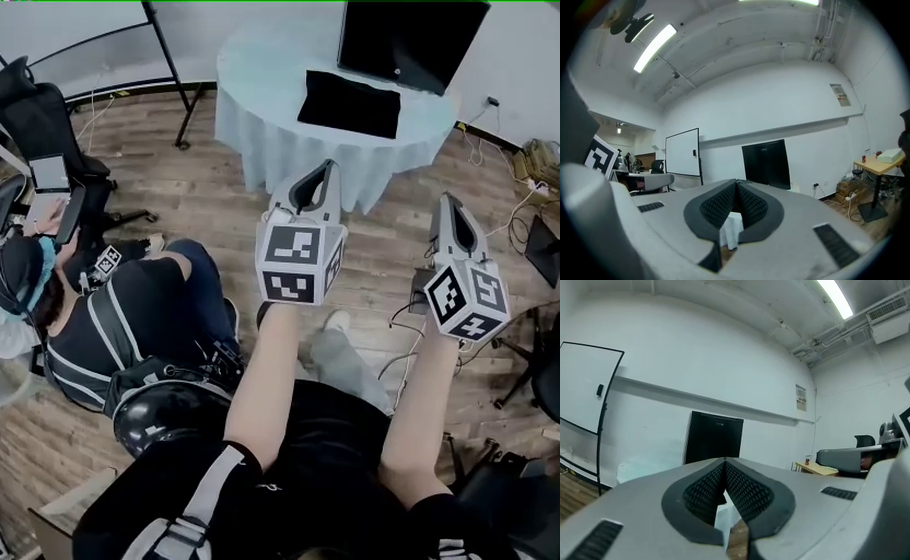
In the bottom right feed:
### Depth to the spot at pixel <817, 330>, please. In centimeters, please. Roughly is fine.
The camera is 152 centimeters from the spot at pixel <817, 330>.

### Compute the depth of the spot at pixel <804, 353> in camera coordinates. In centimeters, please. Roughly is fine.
Its depth is about 212 centimeters.

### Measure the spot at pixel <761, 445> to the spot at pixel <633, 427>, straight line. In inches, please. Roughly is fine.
They're about 72 inches apart.

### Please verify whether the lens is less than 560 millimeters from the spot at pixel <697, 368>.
No

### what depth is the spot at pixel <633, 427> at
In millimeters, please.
1001 millimeters.

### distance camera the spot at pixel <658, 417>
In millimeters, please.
Close to 1139 millimeters.

